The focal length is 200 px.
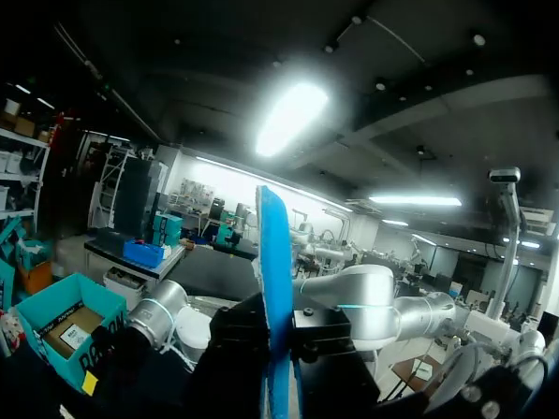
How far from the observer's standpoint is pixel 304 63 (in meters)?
1.376

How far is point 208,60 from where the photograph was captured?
4.892ft

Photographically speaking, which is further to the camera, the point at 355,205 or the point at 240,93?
the point at 355,205

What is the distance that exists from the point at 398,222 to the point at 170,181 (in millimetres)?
5194

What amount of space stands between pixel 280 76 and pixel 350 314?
6.573ft

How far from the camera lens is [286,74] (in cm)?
158.0

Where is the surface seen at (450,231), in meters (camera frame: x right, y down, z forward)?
(4.416, 0.544, 3.641)

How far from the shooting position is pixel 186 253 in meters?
1.668

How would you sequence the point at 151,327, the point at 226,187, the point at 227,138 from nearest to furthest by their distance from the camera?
the point at 151,327, the point at 227,138, the point at 226,187

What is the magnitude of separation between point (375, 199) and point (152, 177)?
341.5 centimetres

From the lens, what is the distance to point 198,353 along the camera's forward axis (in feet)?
1.026

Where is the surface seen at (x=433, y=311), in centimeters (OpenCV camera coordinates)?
(41.1, 27.2, 35.4)

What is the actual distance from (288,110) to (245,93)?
0.741m

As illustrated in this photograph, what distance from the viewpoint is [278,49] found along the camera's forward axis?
1.274m

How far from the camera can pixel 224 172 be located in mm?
4100

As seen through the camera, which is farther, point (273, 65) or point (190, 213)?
point (190, 213)

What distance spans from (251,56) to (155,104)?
6.918 feet

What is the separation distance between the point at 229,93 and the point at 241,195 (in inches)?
93.63

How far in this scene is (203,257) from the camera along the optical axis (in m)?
1.709

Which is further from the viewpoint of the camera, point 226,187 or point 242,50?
point 226,187

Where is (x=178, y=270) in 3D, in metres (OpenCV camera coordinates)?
(-0.722, 0.434, 1.229)

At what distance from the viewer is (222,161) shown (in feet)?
12.819

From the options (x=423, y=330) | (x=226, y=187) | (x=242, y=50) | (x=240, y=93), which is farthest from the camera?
(x=226, y=187)
